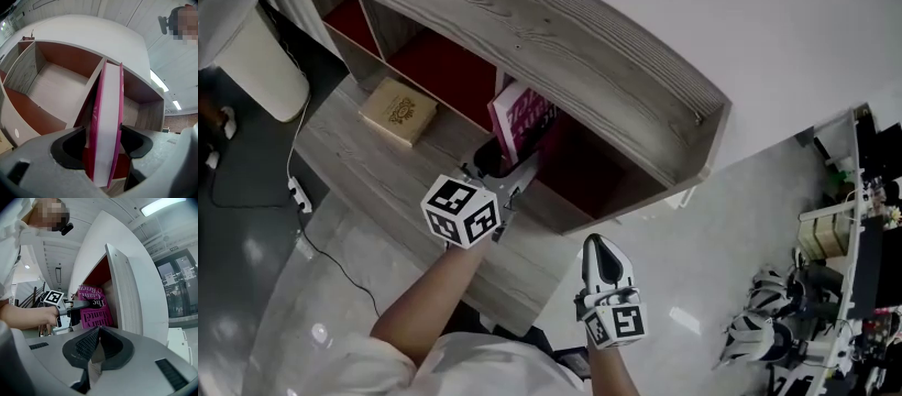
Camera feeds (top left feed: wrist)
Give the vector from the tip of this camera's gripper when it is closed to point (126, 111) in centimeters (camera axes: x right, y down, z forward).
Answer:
(11.2, 0.7, 13.8)

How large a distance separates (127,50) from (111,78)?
1.660ft

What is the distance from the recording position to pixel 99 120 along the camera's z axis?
0.070 m

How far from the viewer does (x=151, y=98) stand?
179mm

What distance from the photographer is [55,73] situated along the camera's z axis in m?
0.219

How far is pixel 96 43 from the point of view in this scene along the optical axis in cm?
31.2

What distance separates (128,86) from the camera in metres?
0.186

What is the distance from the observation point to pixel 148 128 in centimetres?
16.3

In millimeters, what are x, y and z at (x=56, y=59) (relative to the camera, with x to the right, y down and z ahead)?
(-182, -163, 190)

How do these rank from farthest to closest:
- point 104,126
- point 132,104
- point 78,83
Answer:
point 132,104
point 78,83
point 104,126

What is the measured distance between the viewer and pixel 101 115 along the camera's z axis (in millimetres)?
71

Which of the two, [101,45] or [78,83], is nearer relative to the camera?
[78,83]

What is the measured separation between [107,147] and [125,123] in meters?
0.210

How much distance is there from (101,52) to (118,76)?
330mm

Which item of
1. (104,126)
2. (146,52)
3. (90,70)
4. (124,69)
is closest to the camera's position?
(104,126)

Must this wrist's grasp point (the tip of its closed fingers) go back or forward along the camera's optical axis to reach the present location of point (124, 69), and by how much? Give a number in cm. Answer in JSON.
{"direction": "forward", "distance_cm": 2.1}

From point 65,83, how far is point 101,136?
0.236 m

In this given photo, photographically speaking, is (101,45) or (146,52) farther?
(146,52)

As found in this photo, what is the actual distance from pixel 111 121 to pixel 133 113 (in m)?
0.239

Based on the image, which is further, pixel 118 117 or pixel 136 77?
pixel 136 77

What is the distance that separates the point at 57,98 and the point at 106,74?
0.701 ft

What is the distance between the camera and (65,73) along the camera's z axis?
227 mm

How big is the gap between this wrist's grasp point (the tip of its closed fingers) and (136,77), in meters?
0.141

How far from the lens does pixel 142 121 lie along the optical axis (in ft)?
0.692

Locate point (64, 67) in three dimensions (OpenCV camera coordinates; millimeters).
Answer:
(-160, -142, 229)

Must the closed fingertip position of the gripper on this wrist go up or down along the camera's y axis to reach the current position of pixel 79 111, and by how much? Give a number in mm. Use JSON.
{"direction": "up", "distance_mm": 33}

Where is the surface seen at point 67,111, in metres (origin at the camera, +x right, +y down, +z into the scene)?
(-0.120, 0.048, 0.207)
